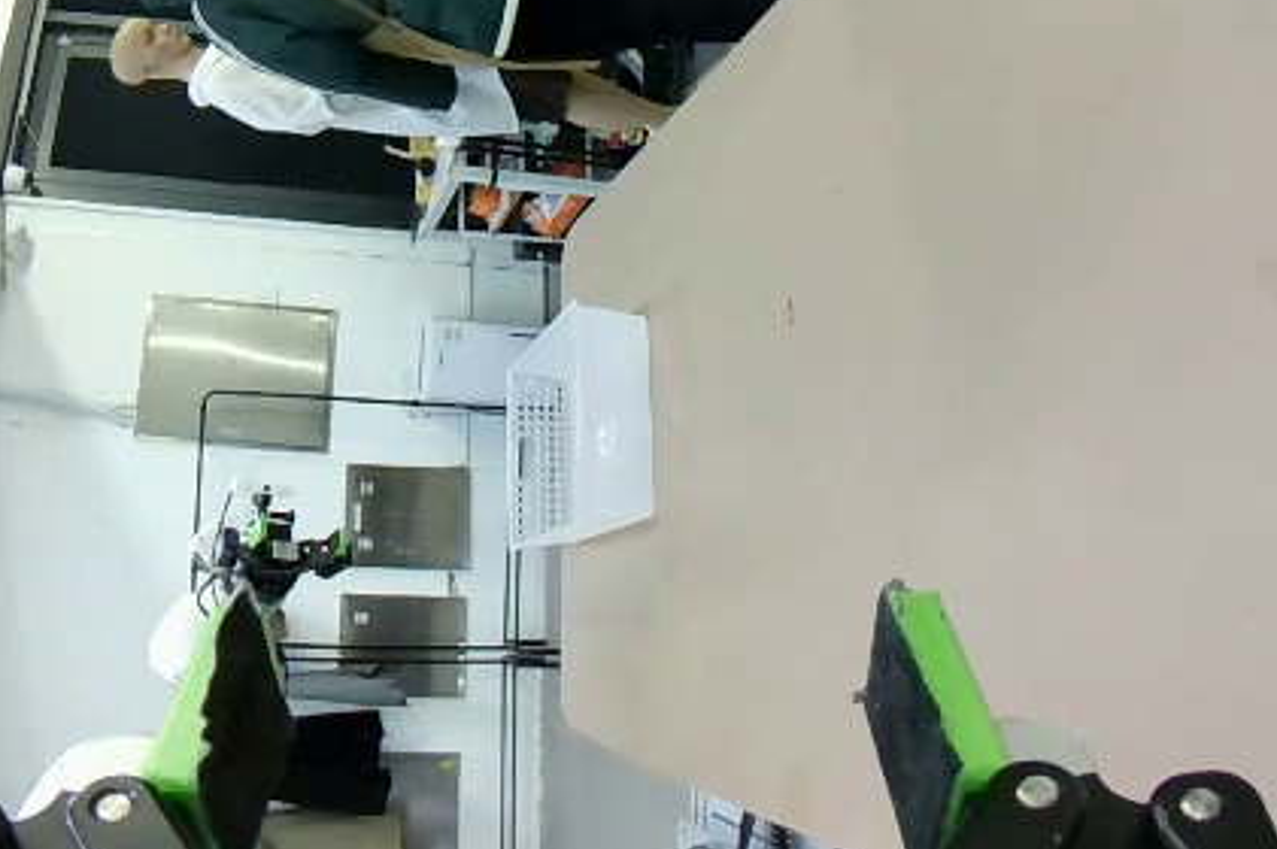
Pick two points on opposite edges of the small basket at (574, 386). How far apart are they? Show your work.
Physical span: about 23.7 cm
Opposite edges: (574, 304), (582, 537)
Span in pixels = sqrt((582 - 574)^2 + (537 - 304)^2) = 233 px
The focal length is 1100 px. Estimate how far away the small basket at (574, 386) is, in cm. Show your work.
Depth = focal length * physical span / span in pixels = 1100 * 23.7 / 233 = 111.9 cm
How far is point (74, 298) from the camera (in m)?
4.163
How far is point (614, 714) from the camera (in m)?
1.036
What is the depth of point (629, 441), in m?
1.017
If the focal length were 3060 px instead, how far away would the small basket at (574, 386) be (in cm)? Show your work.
Depth = focal length * physical span / span in pixels = 3060 * 23.7 / 233 = 311.3 cm
